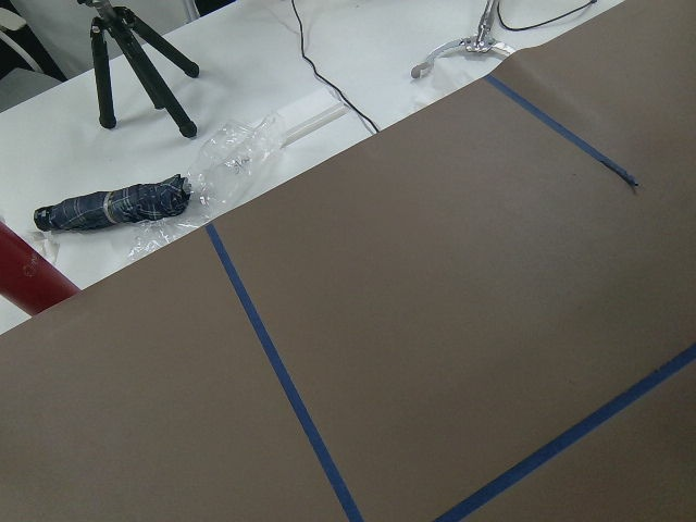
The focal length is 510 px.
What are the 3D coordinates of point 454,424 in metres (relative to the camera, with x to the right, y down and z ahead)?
(0.086, 0.131, 0.413)

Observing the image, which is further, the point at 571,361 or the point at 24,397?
the point at 24,397

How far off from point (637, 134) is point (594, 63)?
13.2 centimetres

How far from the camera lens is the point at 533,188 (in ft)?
1.75

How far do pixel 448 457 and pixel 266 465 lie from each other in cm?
15.0

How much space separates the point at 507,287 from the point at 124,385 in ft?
1.25

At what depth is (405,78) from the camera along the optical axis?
84.7 centimetres

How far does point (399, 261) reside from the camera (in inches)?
20.18

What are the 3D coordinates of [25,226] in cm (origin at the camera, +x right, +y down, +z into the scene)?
(-51.9, -6.0, 81.1)

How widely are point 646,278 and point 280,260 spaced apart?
1.156ft

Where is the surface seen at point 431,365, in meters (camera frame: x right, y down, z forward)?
(0.073, 0.090, 0.445)

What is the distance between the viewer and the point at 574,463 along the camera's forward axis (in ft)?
1.25

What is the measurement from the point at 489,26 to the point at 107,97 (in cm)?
67.3

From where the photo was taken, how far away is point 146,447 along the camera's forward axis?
17.81 inches

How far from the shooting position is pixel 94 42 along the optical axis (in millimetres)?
804

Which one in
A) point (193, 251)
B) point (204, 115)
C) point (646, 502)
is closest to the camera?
point (646, 502)

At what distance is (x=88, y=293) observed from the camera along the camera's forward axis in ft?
1.87

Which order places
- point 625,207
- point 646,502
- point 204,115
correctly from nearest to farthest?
point 646,502 < point 625,207 < point 204,115

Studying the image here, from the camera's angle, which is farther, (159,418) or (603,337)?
(159,418)

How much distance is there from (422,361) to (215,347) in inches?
7.96

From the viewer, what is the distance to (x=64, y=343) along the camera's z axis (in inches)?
21.10

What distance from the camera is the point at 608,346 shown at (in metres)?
0.42

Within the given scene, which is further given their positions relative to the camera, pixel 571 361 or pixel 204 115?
pixel 204 115
